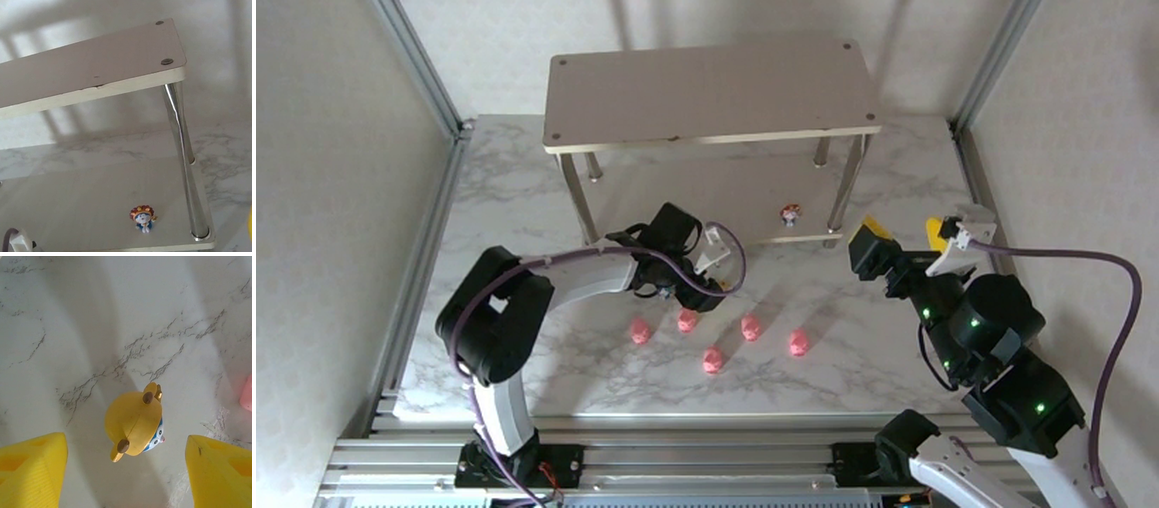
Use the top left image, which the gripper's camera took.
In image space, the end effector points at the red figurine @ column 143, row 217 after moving down.
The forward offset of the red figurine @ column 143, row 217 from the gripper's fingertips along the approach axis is 24.8 cm.
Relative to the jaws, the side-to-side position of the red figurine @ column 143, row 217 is 4.5 cm to the right.
